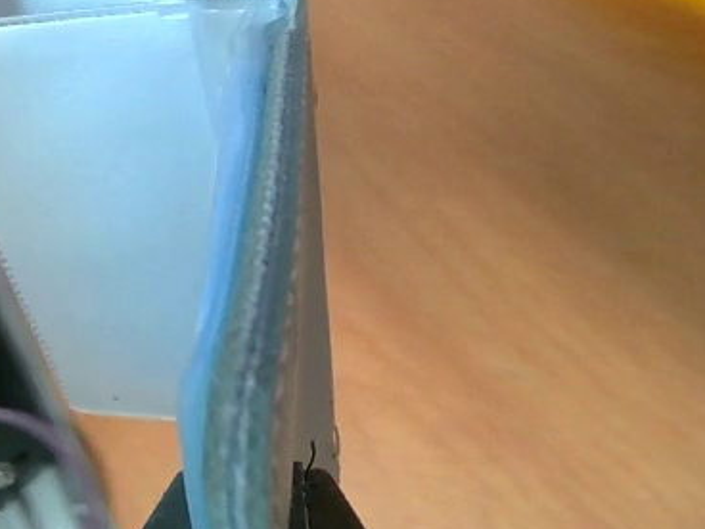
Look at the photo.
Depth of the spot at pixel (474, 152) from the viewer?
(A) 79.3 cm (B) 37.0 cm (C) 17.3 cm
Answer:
B
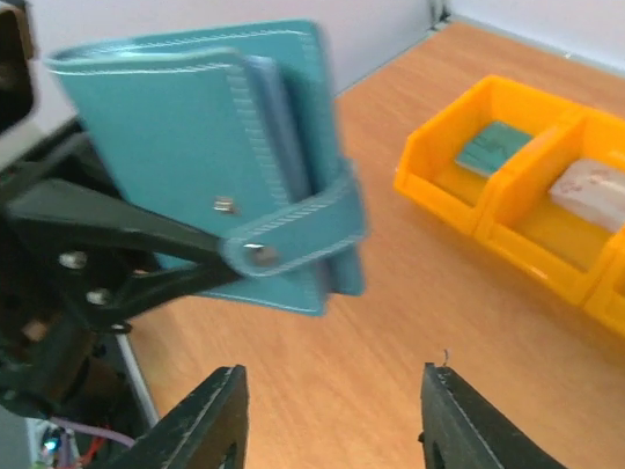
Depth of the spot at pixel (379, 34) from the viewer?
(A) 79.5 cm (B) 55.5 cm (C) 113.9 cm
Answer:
A
